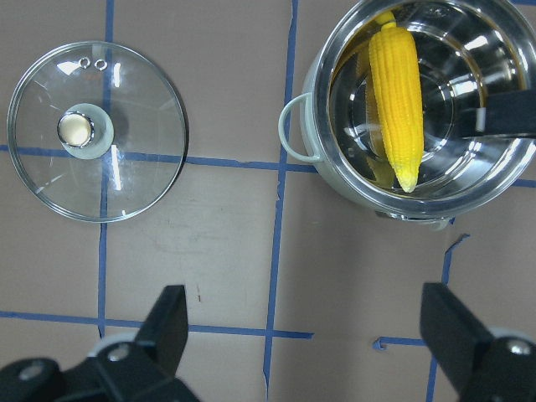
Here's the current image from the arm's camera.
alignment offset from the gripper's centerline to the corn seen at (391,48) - 109mm to the right, 145mm up.
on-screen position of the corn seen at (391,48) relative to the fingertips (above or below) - Above.
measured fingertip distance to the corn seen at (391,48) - 355mm.
